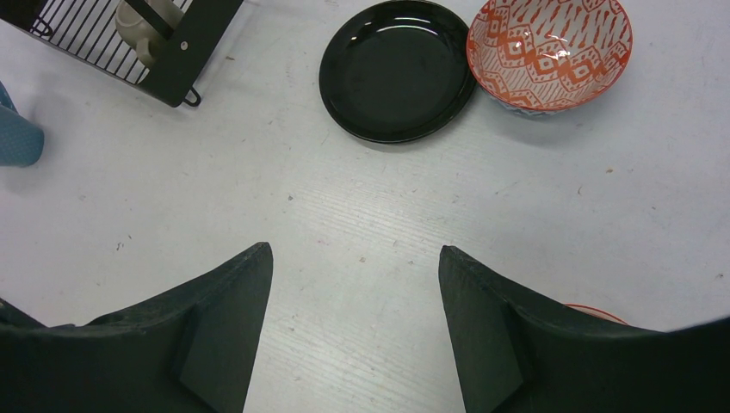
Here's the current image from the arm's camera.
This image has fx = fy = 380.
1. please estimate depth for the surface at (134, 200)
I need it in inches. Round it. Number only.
16
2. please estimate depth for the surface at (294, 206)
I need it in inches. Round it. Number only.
14
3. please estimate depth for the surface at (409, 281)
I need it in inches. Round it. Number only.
13
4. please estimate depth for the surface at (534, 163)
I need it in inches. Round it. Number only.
13
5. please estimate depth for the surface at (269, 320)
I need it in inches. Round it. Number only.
13
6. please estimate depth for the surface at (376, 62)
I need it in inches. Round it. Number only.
15
